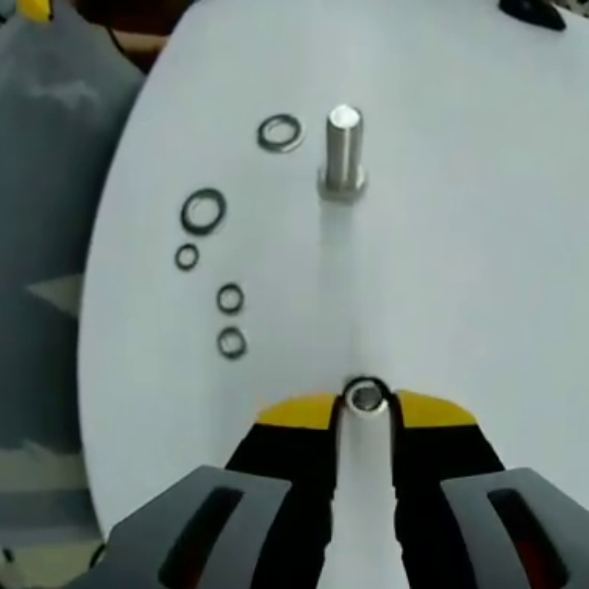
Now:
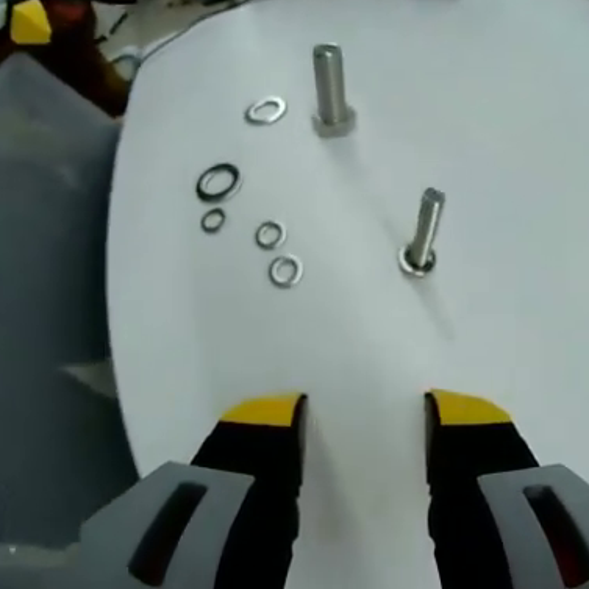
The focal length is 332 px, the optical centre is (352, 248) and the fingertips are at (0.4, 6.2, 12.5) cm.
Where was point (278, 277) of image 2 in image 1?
[226, 348]
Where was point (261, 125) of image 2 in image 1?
[270, 152]
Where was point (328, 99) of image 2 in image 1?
[338, 166]
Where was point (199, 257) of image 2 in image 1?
[165, 293]
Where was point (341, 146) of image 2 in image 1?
[340, 215]
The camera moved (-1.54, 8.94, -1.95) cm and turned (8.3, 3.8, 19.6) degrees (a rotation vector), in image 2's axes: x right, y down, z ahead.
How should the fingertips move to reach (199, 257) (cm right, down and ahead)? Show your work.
Match in image 1: (165, 293)
Lens distortion: too large to triangulate
Estimated depth ≈ 19.0 cm
Right of the camera ≈ -9.5 cm
Down from the camera ≈ 0.6 cm
Offset = (right, down, depth) − fingertips = (-9.5, 0.6, 19.0) − (0.4, 6.2, 12.5) = (-9.9, -5.6, 6.5) cm
If I closed now, would that point be between the fingertips? no
